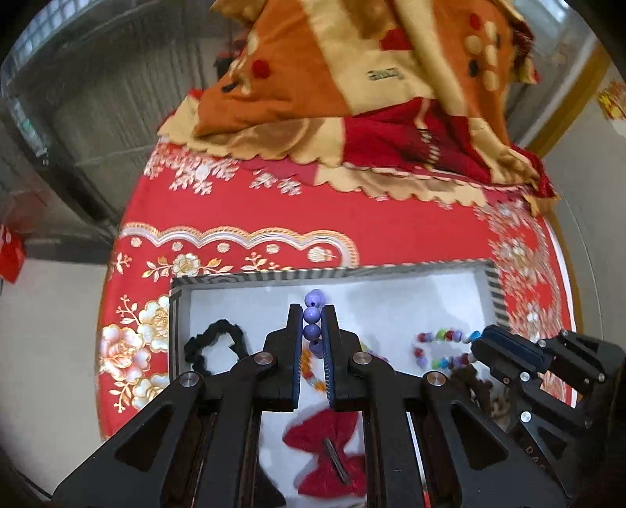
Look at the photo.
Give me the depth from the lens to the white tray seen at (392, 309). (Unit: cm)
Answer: ~22.1cm
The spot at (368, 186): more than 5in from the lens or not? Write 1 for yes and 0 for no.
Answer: 1
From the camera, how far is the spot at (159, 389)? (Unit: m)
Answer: ~0.167m
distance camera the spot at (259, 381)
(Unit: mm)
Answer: ~72mm
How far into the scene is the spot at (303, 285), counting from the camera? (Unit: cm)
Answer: ~21.9cm
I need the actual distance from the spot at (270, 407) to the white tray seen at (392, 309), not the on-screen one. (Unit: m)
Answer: ~0.179m
